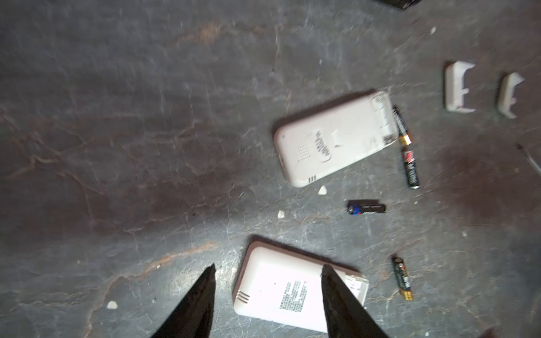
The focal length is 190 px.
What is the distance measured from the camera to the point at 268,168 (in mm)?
175

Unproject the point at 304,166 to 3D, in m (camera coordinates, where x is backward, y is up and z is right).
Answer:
(-0.167, 0.001, 0.031)

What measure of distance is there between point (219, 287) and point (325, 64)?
0.220m

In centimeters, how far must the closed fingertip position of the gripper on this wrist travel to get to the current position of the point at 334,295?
3.3

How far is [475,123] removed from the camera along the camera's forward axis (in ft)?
0.841

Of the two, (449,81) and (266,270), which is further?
(449,81)

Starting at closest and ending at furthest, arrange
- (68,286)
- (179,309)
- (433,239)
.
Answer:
1. (179,309)
2. (68,286)
3. (433,239)

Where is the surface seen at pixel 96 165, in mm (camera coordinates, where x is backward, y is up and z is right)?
(-139, 1, -126)

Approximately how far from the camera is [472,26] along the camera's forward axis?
257 millimetres

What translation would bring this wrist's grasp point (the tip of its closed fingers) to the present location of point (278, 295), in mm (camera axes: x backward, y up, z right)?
(-64, -48, 9)

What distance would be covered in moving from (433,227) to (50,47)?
1.298 ft

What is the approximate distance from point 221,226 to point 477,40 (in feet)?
1.310

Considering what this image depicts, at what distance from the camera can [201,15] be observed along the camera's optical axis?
160 millimetres

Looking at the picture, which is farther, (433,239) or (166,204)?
(433,239)

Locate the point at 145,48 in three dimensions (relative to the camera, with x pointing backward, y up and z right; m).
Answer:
(-0.148, 0.088, -0.096)

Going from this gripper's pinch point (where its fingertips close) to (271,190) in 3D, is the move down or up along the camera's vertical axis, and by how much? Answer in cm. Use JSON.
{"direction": "up", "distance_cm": 3.1}

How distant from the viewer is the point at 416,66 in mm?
227

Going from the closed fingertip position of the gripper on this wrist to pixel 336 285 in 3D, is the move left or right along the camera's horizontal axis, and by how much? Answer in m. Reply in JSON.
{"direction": "right", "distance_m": 0.029}

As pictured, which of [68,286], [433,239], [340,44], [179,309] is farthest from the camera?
[433,239]

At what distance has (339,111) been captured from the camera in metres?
0.178

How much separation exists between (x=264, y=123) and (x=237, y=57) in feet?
0.192

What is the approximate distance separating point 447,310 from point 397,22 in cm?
33.3

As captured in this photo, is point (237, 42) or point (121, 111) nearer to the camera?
point (121, 111)

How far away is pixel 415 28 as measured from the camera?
0.228m

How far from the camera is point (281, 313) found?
15.8cm

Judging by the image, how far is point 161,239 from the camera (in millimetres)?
150

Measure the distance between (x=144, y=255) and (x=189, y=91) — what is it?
0.413ft
